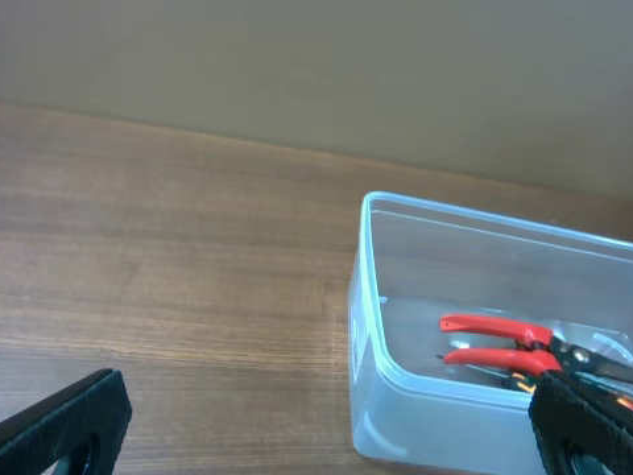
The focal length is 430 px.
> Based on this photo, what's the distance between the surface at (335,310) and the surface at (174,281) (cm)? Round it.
Roughly 14 cm.
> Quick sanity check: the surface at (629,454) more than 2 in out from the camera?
yes
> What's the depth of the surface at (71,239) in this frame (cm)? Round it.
It's 38 cm away.
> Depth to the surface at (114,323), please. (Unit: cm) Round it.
The camera is 32 cm from the surface at (114,323).
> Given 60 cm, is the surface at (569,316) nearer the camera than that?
yes
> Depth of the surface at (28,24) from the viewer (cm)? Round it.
Somewhere near 52 cm.
